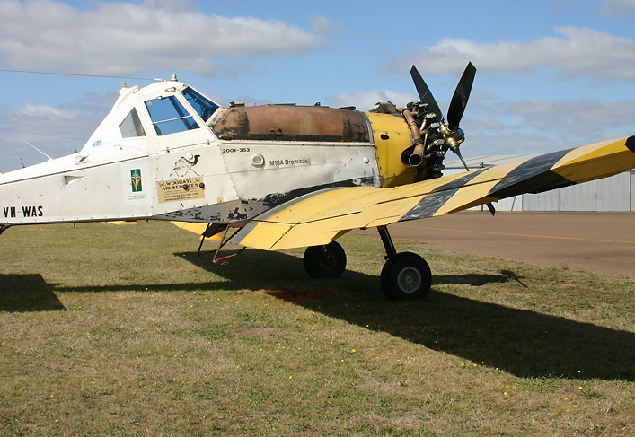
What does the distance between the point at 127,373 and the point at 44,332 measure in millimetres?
2130

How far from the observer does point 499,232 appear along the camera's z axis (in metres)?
27.1

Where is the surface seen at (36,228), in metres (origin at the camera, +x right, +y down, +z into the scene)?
(-13.34, 0.48, 27.73)

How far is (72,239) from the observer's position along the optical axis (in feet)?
67.8

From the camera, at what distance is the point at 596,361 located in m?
6.78

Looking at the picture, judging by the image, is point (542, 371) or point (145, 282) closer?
point (542, 371)

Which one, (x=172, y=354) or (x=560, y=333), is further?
(x=560, y=333)

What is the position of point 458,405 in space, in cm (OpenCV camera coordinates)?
(121, 162, 543)

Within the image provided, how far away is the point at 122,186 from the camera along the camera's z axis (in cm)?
1019

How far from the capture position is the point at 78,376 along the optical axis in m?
5.90

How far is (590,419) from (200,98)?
818 cm

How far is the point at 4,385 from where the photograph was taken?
18.3ft

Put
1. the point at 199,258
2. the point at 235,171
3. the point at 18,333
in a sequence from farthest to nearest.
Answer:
the point at 199,258
the point at 235,171
the point at 18,333

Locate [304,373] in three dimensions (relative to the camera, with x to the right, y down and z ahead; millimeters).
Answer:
(-145, 1571, 6207)

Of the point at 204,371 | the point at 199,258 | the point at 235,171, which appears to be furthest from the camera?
the point at 199,258

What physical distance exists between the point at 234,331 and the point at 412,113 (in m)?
6.12

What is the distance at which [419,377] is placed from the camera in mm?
6174

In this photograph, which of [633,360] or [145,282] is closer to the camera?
[633,360]

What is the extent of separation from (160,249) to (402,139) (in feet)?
29.4

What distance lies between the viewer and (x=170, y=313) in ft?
28.7

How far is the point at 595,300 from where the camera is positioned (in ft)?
33.5

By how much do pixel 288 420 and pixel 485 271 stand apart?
9.53 m

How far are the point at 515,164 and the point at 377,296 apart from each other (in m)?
3.83
